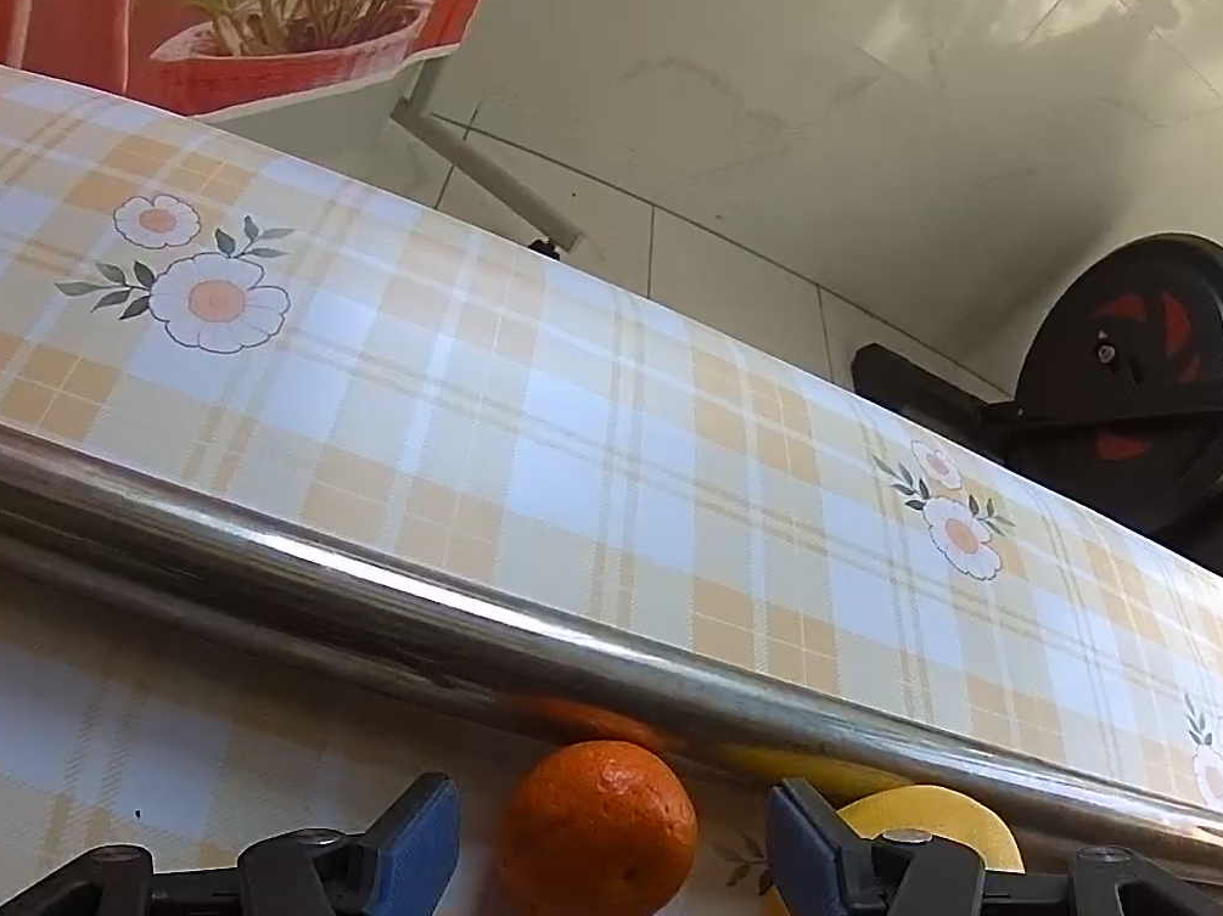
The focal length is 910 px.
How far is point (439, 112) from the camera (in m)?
1.131
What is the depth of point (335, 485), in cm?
21.2
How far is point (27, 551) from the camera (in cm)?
15.2
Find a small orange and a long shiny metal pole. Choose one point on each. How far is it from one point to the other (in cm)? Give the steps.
Small orange: pixel (598, 831), depth ≈ 16.3 cm
Long shiny metal pole: pixel (246, 578), depth ≈ 16.4 cm
Offset in the image plane ≈ 8.1 cm
Depth offset = 16.4 − 16.3 = 0.1 cm
Straight-line distance = √(offset in the image plane² + depth offset²) = √(8.1² + 0.1²) = 8.1 cm
